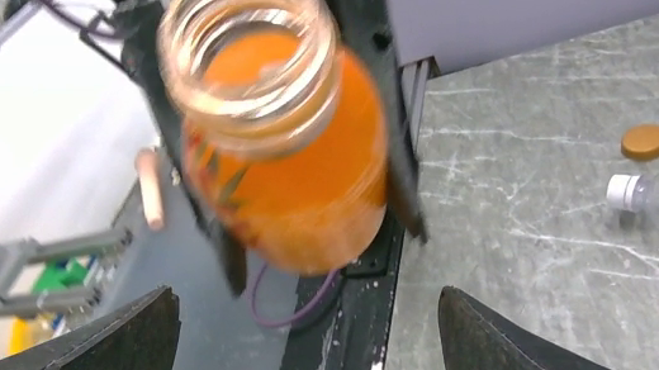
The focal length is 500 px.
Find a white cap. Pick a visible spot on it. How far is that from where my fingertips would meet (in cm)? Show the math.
Where the fingertips would meet: at (308, 297), depth: about 14.9 cm
White cap: at (622, 184), depth: about 43.0 cm
Forward = object depth - fingertip depth = 43.0 - 14.9 = 28.1 cm
Right of the fingertips: about 26.3 cm
Down from the fingertips: about -6.3 cm
Total distance = sqrt(forward^2 + right^2 + down^2) = sqrt(28.1^2 + 26.3^2 + (-6.3)^2) = 39.0 cm
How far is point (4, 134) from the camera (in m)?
2.17
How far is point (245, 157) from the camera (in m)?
0.12
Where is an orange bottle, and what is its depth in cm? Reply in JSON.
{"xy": [279, 104], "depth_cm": 10.6}
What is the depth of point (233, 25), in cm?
11.9
